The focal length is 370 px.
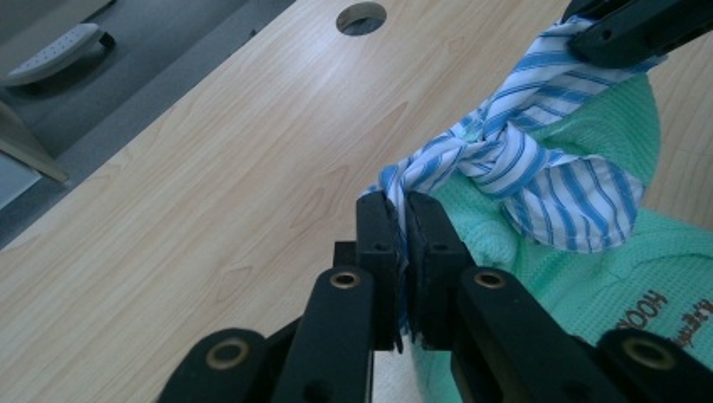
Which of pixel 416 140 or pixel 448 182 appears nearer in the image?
pixel 448 182

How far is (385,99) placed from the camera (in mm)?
290

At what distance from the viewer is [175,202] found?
283 millimetres

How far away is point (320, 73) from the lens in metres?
0.319

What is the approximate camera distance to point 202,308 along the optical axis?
0.781 ft

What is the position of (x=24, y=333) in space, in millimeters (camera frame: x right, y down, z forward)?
(-233, 93, 255)

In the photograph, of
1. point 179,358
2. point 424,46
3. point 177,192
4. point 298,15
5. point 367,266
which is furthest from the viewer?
point 298,15

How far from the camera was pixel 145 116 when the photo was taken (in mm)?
1156

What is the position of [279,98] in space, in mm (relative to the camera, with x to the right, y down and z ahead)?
(-65, -89, 315)

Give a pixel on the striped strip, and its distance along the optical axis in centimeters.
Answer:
(396, 190), 9.6 centimeters

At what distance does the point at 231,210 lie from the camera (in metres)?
0.270

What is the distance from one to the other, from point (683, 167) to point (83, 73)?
170.6cm

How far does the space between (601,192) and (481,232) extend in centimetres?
4.5

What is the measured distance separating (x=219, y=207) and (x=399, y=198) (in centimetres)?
21.1

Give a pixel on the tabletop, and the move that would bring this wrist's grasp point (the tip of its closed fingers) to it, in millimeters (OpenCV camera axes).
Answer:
(362,17), offset (-3, -186, 242)

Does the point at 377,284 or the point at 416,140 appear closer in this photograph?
the point at 377,284

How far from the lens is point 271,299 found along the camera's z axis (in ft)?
0.760

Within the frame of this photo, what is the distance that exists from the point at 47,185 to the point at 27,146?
0.425 ft

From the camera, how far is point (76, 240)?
28.5cm
